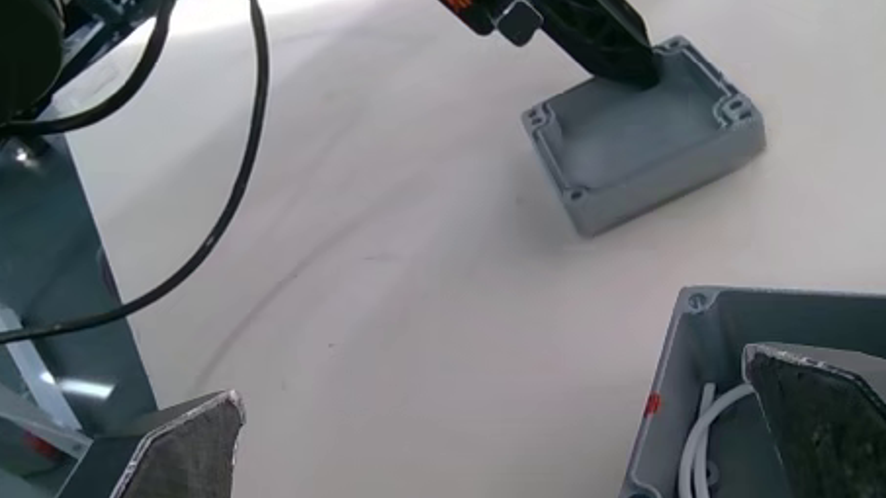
What does the grey box at [622, 149] measure across?
=> about 3.0 inches
